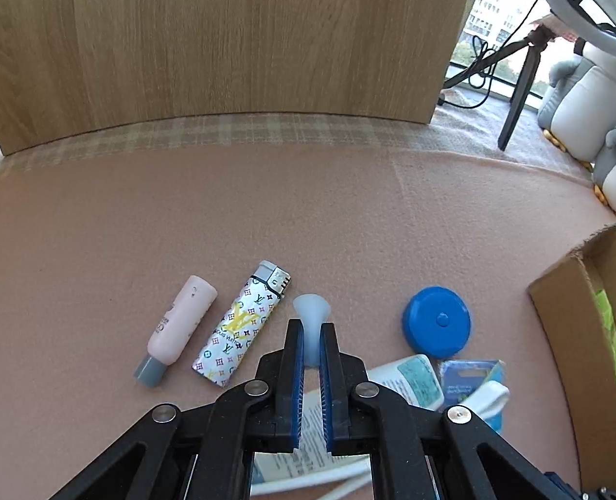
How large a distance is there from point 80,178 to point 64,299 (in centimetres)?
12.3

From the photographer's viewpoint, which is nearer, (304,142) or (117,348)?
(117,348)

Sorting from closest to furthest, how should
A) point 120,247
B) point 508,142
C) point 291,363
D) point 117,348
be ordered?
point 291,363
point 117,348
point 120,247
point 508,142

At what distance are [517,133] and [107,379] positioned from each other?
57.2cm

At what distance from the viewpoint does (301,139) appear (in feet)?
0.877

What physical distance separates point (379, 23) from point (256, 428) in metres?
0.310

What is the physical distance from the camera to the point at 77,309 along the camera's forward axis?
0.163 m

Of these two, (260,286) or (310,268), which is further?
(310,268)

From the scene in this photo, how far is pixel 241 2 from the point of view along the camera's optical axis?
18.9 cm

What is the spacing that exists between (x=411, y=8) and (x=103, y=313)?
364mm

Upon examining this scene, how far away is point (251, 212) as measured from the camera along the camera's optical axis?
22.0 cm

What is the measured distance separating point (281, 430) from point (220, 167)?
21.9cm

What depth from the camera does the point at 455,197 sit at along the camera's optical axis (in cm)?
25.6

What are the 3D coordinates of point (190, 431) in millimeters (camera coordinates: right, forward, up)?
(-30, 62, -46)

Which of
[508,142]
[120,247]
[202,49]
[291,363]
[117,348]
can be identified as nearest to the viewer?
[291,363]

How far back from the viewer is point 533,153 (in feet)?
1.117

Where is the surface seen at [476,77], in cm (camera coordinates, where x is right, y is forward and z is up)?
(29.1, 39.6, 29.9)

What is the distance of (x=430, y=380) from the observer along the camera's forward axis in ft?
0.507

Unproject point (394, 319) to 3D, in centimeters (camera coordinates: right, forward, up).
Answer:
(5.8, 19.1, -4.7)

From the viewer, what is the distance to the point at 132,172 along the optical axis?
0.744ft

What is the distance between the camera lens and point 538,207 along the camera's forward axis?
0.900 feet

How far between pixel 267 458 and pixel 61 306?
0.178m

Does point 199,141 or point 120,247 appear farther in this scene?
point 199,141
